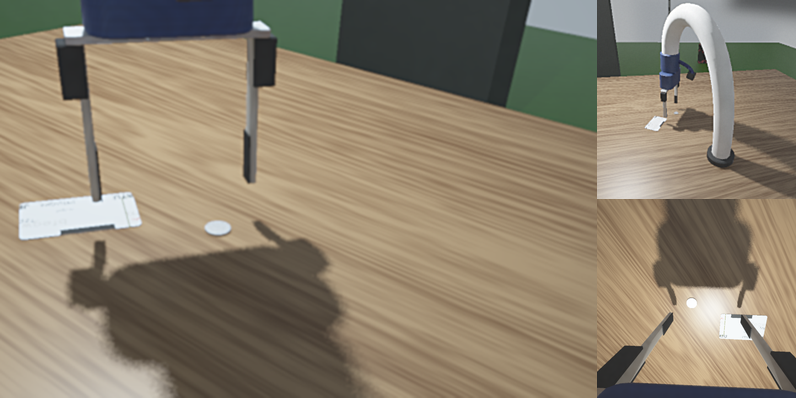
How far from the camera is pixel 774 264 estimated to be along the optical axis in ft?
0.542

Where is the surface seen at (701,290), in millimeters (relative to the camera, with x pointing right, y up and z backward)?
(11, 15, -192)

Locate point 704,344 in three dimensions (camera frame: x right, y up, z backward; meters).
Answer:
(0.019, -0.097, -0.224)

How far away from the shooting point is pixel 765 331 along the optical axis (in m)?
0.199

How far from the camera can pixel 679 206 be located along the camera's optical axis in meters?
0.162

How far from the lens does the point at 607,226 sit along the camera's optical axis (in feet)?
0.603

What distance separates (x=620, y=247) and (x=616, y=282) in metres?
0.062

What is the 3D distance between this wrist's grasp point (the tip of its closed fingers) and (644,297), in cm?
12.5

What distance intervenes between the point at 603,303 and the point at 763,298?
0.302 metres

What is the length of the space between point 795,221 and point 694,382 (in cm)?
36.4

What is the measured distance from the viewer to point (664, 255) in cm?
18.5

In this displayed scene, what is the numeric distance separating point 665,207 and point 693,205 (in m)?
0.041

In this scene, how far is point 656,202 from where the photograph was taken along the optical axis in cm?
16.5

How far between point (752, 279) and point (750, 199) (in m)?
0.113

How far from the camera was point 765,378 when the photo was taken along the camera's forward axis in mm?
230

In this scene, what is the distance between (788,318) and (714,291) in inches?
5.77

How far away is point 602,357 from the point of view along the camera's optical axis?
266mm

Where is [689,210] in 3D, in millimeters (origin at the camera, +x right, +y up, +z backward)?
(-8, 131, -161)

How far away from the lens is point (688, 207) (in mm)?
161
